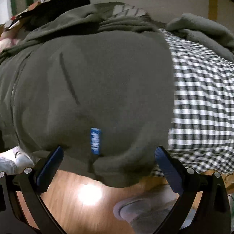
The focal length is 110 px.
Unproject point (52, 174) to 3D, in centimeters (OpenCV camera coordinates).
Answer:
(-5.4, 4.9, 7.3)

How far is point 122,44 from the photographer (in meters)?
0.17

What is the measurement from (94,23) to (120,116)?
268 millimetres

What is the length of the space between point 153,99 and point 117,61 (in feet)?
0.27

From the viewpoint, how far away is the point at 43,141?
16.9 centimetres

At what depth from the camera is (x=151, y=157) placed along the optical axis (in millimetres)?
146

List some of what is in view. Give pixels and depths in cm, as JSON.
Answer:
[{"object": "hoodie", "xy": [91, 90], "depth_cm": 15.7}, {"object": "small blue label", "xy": [95, 140], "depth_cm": 15.7}]

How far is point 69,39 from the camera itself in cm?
19.9

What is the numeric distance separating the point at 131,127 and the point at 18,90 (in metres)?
0.24

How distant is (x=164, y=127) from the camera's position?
140 mm

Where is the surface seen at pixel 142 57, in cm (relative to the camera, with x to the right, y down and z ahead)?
(4.2, -9.5, 15.9)

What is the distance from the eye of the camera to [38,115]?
166 millimetres

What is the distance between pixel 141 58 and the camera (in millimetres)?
159

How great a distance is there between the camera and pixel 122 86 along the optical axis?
0.15m

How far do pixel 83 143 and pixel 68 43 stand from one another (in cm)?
21.6
